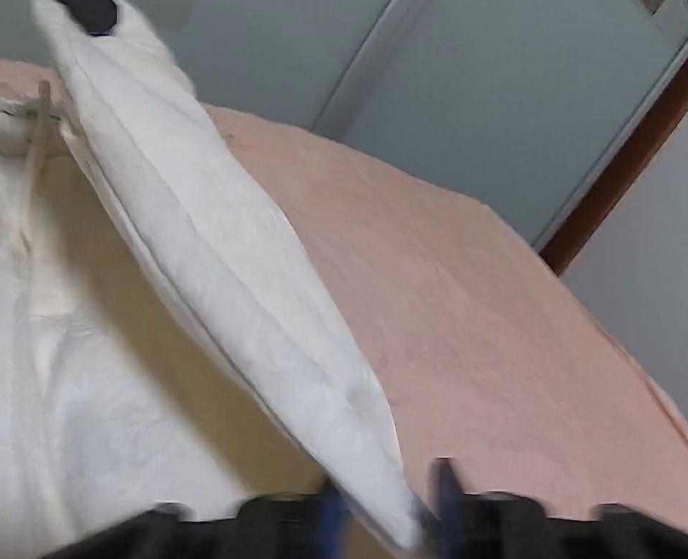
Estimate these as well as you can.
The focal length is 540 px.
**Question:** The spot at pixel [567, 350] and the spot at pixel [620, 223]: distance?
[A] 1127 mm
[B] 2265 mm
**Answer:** [A] 1127 mm

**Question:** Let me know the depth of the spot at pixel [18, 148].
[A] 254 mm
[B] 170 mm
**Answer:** [A] 254 mm

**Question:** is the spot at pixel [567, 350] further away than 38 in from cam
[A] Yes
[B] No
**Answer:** [B] No

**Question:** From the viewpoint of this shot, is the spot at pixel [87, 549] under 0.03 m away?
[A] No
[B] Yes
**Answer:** [A] No

